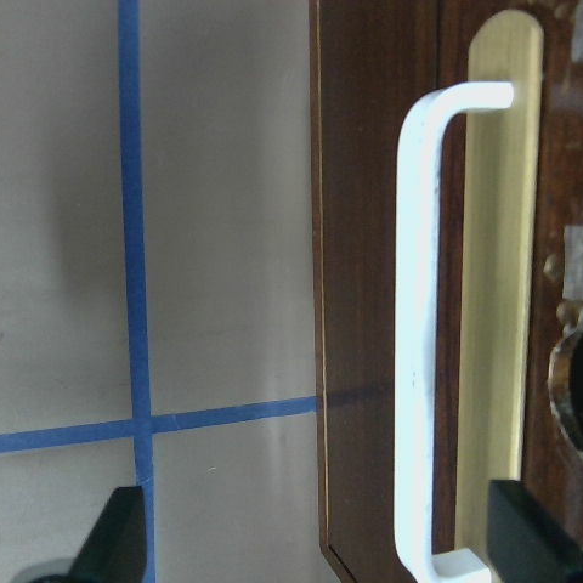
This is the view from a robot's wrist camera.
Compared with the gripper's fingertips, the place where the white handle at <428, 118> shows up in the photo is higher.
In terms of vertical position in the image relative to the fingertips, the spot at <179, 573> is further down.
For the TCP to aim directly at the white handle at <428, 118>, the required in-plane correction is 3.3 centimeters to the right and 10.7 centimeters up.
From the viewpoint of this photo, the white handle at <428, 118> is 15.9 centimeters away.
